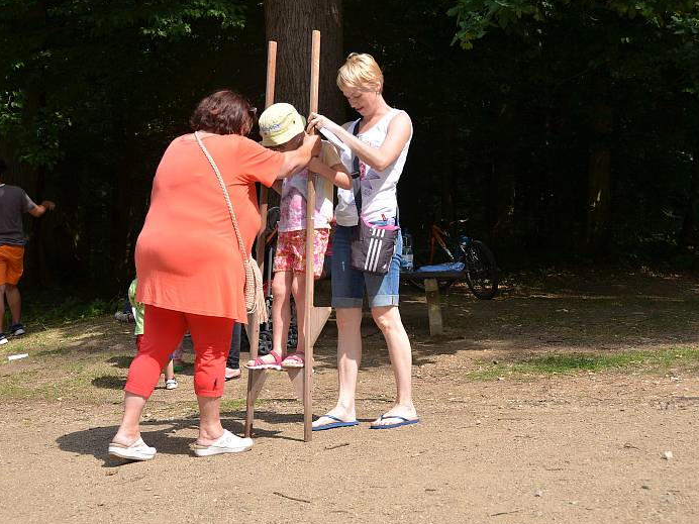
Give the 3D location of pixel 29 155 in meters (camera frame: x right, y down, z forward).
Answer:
(-4.19, -1.39, 13.76)

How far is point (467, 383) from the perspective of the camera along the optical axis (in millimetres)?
7774

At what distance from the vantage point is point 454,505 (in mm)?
4221

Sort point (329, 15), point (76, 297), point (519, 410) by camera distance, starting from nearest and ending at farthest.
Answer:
point (519, 410), point (329, 15), point (76, 297)

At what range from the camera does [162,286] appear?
16.1 ft

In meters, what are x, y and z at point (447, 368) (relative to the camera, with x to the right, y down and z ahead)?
(0.80, 0.86, 8.54)

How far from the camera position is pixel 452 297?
1398 cm

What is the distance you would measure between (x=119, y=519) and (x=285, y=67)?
6030 millimetres

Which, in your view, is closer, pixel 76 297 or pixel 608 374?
pixel 608 374

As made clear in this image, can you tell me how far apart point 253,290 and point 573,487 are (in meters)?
1.82

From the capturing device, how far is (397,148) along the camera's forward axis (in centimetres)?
522

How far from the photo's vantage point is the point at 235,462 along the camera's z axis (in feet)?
16.5

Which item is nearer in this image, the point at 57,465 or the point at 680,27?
the point at 57,465

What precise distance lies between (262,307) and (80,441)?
1.40m

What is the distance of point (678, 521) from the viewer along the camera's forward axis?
390 cm

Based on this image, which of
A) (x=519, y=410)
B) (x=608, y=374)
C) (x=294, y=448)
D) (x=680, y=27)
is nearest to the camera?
(x=294, y=448)

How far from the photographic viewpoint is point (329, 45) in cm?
985

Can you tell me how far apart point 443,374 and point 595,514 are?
4241 millimetres

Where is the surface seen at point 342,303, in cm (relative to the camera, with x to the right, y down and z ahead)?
(-3, 22, 554)

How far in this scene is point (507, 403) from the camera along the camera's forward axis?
671cm

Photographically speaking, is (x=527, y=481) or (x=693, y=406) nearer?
(x=527, y=481)

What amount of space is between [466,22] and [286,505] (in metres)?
5.00

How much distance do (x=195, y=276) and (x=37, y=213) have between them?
681 cm
